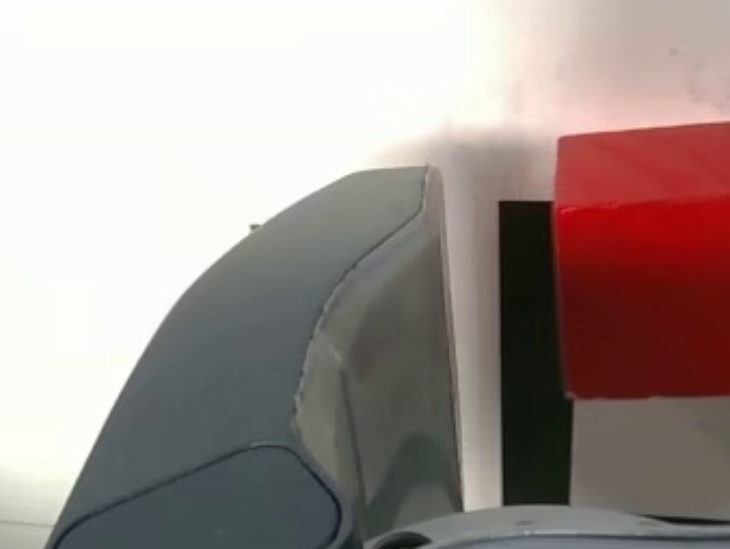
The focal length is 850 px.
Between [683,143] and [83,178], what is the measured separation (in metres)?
0.137

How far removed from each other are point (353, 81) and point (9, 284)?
0.110 meters

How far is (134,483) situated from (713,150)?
0.400ft

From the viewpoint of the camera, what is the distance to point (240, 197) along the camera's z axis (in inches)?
7.86

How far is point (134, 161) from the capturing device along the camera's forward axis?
0.660ft

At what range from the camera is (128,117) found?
19.6 cm

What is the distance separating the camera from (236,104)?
0.189 m

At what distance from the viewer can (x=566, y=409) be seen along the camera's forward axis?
0.208m

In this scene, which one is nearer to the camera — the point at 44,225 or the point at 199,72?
the point at 199,72

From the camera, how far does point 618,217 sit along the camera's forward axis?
0.136 meters

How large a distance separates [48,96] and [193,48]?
3.8cm

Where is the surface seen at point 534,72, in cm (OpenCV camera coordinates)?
(3.5, -4.2, 17.1)

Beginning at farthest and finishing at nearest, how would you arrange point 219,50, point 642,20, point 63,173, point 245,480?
point 63,173
point 219,50
point 642,20
point 245,480

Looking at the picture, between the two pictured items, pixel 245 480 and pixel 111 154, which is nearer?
pixel 245 480

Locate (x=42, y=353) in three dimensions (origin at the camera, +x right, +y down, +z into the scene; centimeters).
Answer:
(-8.7, 2.1, 23.5)

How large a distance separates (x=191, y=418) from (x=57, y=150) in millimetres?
141

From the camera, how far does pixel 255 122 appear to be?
0.623 ft

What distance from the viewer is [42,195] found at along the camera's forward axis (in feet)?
0.693

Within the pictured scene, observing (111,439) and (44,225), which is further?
(44,225)

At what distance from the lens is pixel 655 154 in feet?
0.507

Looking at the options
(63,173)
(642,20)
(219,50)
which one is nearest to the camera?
(642,20)

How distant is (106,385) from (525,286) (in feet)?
0.388

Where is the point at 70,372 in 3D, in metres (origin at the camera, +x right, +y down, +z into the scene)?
(-0.080, 0.027, 0.236)
